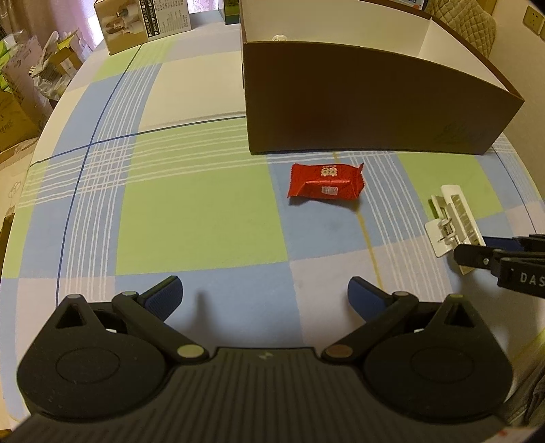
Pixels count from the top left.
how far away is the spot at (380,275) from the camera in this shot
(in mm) 192 mm.
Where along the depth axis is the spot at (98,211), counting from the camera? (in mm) 217 mm.
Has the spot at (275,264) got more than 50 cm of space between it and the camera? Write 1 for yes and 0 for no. 0
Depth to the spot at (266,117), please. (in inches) 8.1 in.
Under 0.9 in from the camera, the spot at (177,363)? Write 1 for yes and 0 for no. 0
